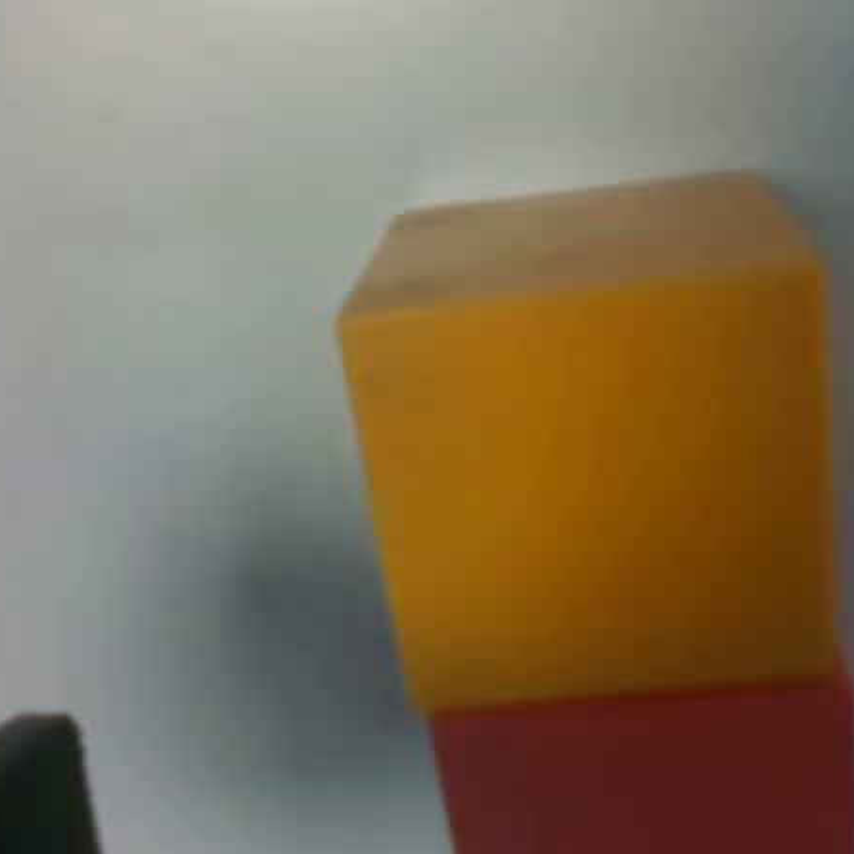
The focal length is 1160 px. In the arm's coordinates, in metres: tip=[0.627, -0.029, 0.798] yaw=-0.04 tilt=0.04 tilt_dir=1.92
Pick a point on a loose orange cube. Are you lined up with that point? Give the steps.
Loose orange cube: at (592, 481)
Spot straight below the gripper: (524, 751)
Error right in the image: about 0.005 m
Error up in the image: about 0.031 m
Image right, in the arm's axes = (cos(yaw), sin(yaw)) = (cos(-0.04), sin(-0.04)) = (0.999, -0.040)
Image up, in the arm's axes = (-sin(yaw), cos(yaw)) = (0.040, 0.999)
Move = error right * image right + error up * image up = 0.005 * (0.999, -0.040) + 0.031 * (0.040, 0.999) = (0.006, 0.031) m
Target = tip + move = (0.627, -0.029) + (0.006, 0.031) = (0.633, 0.002) m
Distance to move = sqrt(0.006^2 + 0.031^2) = 0.032 m
Lined up (within 0.02 m)? 0.032 >= 0.02, so no
